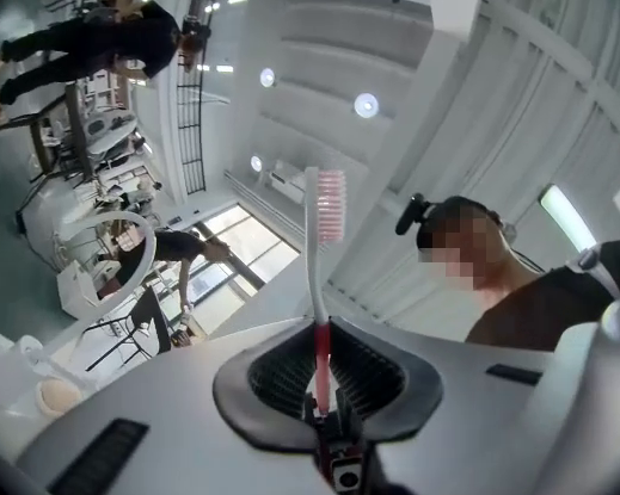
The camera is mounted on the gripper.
From the lens, point (258,74) is about 4.31 m away.
Point (278,104) has a depth from the camera of 4.86 m.
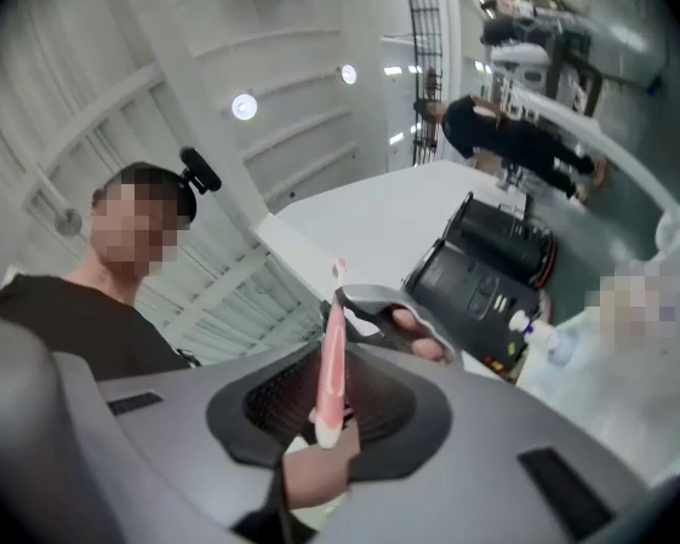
From the lens, point (260,279) is about 2.31 m away.
Point (257,330) has a depth from the camera of 2.91 m.
